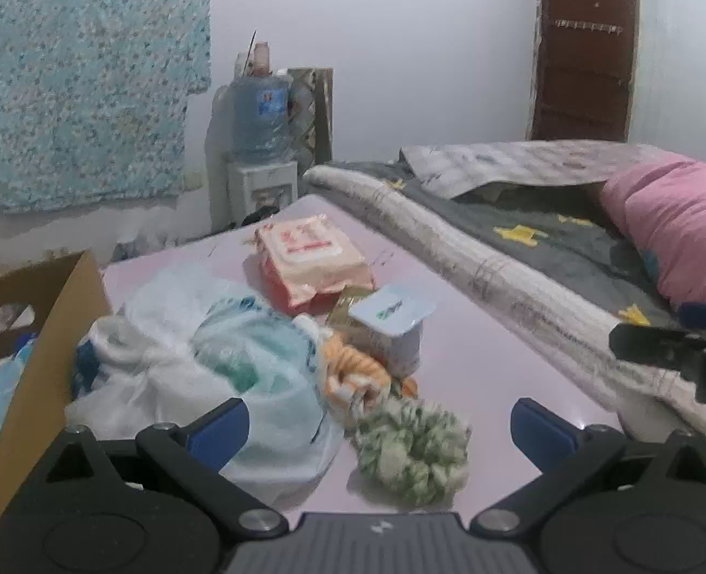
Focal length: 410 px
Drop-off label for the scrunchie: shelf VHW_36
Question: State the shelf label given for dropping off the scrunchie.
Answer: Shelf VHW_36

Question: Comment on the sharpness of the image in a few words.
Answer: Somewhat soft and grainy

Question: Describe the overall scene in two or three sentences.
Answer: A pale pink table holds a plastic bag, a red-and-white soft pack, a small carton and some scrunched fabric items, with a cardboard box at the left. Beside it is a bed with dark grey bedding that has yellow star shapes, and a pink bedcover lies at the right. A water dispenser and a patterned blue curtain are against the pale wall behind.

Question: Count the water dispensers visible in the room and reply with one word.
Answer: One

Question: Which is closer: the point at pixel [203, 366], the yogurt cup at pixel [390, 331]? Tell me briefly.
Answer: The point at pixel [203, 366], I think.

